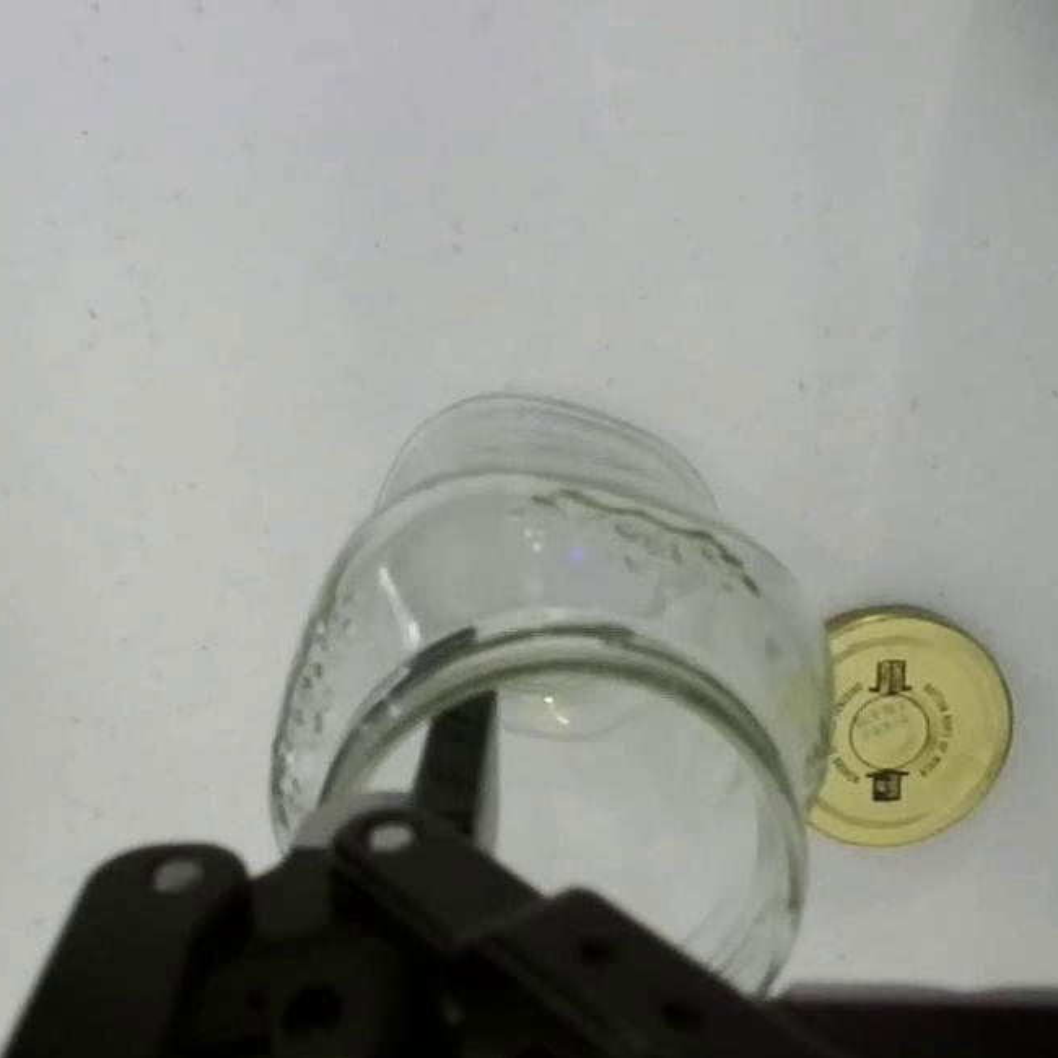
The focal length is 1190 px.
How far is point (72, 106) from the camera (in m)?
0.272
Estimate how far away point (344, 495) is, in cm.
29.9
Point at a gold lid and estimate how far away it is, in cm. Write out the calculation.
Position in the image: (923, 705)
Opposite edges: (903, 844), (927, 612)
Span in the image = √((927 − 903)² + (844 − 612)²) = 233 px
Actual span ≈ 6.4 cm
Depth = focal length × actual span ÷ span in the image = 1190 × 6.4 ÷ 233 = 32.7 cm
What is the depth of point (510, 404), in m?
0.295
